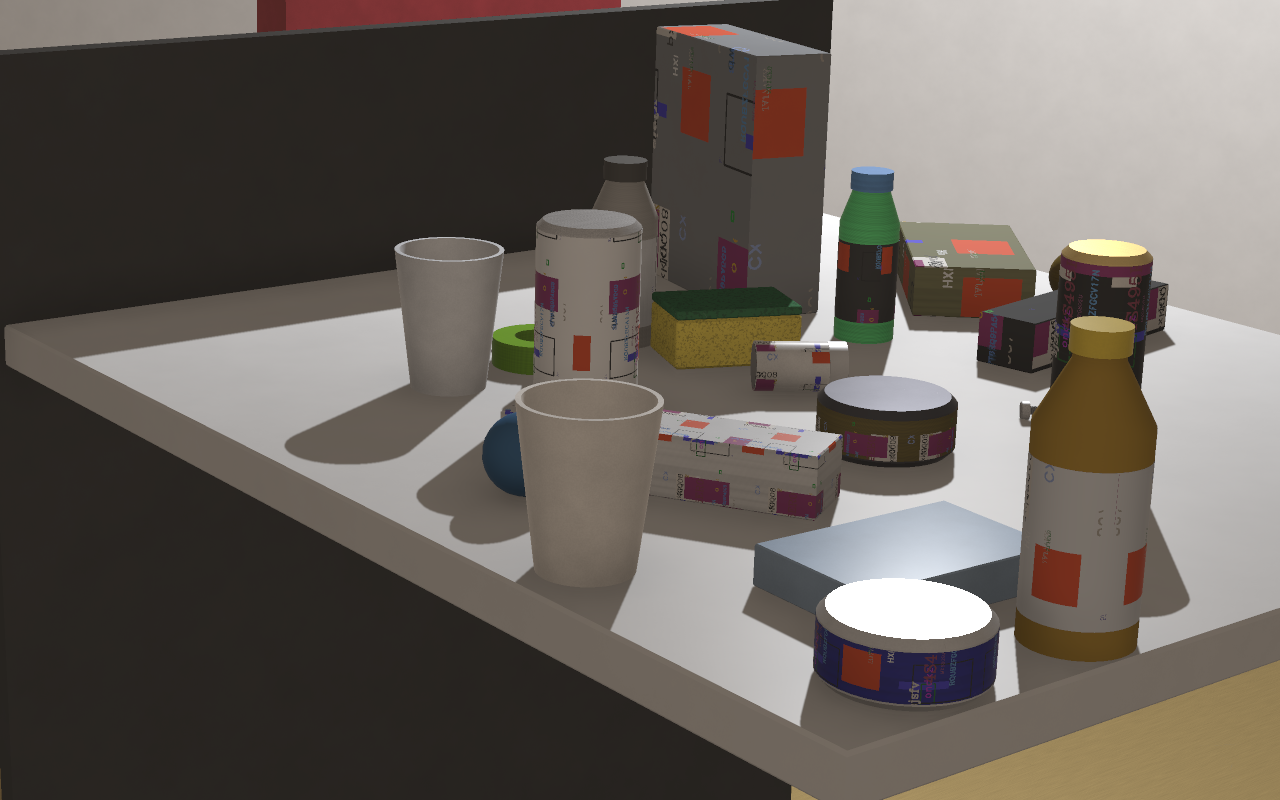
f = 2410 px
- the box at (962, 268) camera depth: 1.8 m
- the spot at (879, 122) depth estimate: 4.6 m
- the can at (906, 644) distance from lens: 1.1 m
